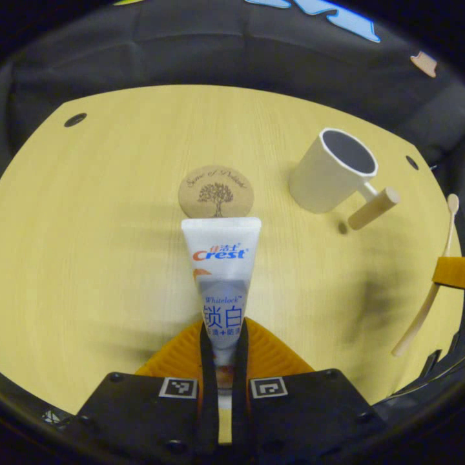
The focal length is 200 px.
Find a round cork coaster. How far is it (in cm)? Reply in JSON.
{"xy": [215, 194], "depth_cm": 26.9}
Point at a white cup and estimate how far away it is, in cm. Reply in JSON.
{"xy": [336, 170], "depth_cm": 18.6}
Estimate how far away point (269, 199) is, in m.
0.278
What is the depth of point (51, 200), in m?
0.249
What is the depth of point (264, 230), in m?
0.258
